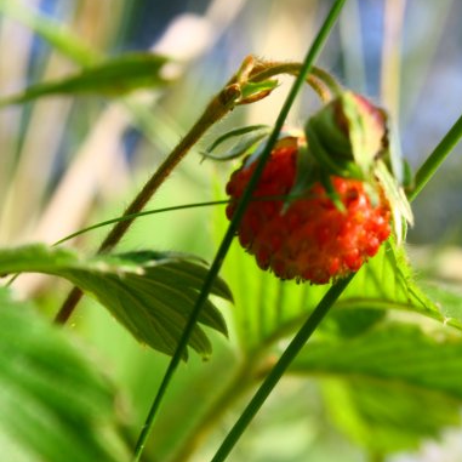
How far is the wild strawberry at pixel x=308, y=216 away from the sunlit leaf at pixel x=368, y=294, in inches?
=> 1.0 in
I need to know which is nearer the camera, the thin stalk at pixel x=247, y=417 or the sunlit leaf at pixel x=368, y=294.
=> the thin stalk
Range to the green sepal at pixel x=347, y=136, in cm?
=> 11.6 cm
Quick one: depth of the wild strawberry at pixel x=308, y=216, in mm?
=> 119 mm
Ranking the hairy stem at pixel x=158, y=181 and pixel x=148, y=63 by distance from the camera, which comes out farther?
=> pixel x=148, y=63
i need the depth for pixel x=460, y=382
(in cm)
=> 16.8 cm
